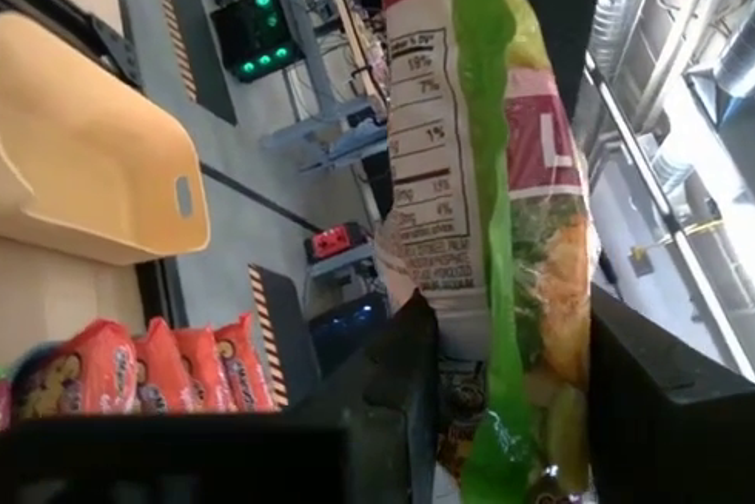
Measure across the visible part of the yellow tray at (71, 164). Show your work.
True span ≈ 15.0 cm
Edge pixels: (52, 247), (97, 65)
Span in pixels = √((97 - 52)² + (247 - 65)²) = 187 px
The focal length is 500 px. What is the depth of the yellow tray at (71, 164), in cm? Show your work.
Depth = focal length × true span / span in pixels = 500 × 15.0 / 187 = 40.1 cm
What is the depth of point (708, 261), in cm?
327.2
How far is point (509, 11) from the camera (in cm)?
8.2
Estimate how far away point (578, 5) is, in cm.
12.9
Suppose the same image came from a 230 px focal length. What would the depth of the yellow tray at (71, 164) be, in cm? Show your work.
Depth = focal length × true span / span in pixels = 230 × 15.0 / 187 = 18.4 cm
